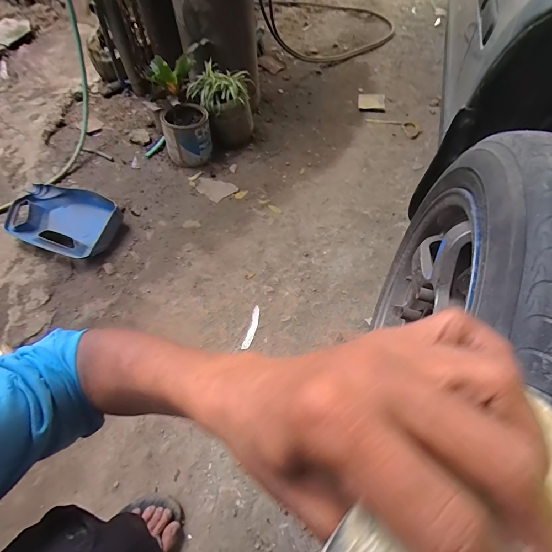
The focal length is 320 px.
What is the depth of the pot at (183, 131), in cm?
109.8
